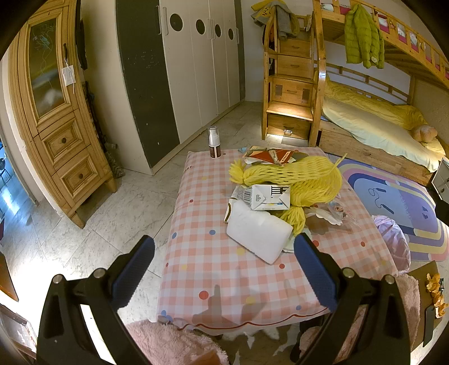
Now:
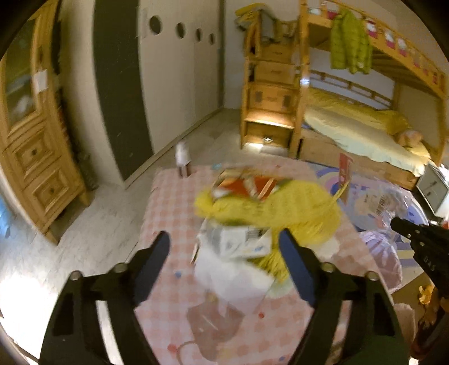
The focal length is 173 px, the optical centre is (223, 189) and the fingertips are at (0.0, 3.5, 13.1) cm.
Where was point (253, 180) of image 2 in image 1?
[275, 152]
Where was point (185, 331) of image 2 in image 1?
[216, 280]
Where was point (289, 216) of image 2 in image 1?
[302, 177]
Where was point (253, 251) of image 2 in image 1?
[276, 205]
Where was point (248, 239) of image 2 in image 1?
[272, 194]
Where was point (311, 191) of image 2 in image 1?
[319, 161]
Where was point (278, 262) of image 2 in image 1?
[294, 217]
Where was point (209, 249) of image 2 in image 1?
[241, 203]
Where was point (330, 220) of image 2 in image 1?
[335, 183]
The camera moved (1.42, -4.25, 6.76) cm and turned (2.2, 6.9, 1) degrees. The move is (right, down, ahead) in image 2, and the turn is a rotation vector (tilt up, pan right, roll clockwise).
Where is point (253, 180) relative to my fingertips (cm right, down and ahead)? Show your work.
In image 1: (275, 152)
Lens distortion: too large to triangulate
Depth by eye ≈ 22.5 cm
Right of the camera = (x - centre x) · depth / focal length = (253 - 223) · 22.5 / 173 = 3.9 cm
Down from the camera = (y - centre y) · depth / focal length = (180 - 189) · 22.5 / 173 = -1.2 cm
Offset = (right, down, depth) - fingertips = (3.9, -1.2, 22.5) - (0.0, 3.5, 13.1) = (3.9, -4.7, 9.4) cm
Between the fingers? no
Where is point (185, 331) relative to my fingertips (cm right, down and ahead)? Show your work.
In image 1: (216, 280)
Lens distortion: too large to triangulate
Depth by eye ≈ 17.6 cm
Right of the camera ≈ -5.3 cm
Down from the camera ≈ 19.6 cm
Offset = (right, down, depth) - fingertips = (-5.3, 19.6, 17.6) - (0.0, 3.5, 13.1) = (-5.3, 16.1, 4.5) cm
Between the fingers? no
